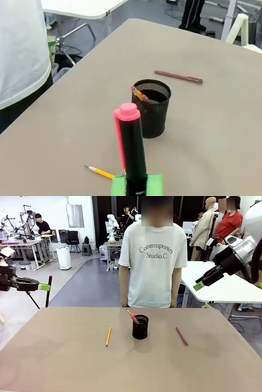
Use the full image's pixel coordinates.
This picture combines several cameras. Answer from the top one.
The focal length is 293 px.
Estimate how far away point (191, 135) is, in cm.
65.7
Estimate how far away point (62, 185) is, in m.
0.534
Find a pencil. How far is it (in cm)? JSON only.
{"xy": [101, 172], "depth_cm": 55.9}
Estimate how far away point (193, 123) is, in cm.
68.5
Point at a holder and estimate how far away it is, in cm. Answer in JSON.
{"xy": [151, 108], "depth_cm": 58.4}
